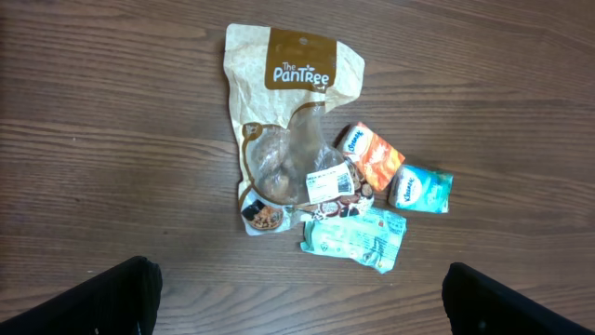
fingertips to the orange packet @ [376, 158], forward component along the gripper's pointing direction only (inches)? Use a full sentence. The approach-axis offset between the TCP and the orange packet @ [376, 158] is 9.8in.
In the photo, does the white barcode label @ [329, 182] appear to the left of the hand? no
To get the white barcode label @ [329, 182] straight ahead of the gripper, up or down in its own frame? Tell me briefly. Move the gripper down.
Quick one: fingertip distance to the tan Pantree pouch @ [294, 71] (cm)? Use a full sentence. Right now, the tan Pantree pouch @ [294, 71] is 22.9cm from the gripper tips.
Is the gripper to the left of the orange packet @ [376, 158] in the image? yes
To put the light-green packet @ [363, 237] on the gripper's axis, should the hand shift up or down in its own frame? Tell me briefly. Move down.
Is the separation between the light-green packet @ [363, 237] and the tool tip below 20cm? no
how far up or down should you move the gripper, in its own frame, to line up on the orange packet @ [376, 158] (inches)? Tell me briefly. The gripper should go 2.8in down.
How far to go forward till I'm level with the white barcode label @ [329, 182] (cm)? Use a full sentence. The forward distance from the fingertips along the gripper's pointing direction to the white barcode label @ [329, 182] is 20.0cm.
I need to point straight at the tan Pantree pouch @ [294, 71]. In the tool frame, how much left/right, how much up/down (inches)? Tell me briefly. Shift 0.2in left and 1.1in up.
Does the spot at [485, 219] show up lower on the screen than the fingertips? No.
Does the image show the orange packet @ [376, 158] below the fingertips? No.
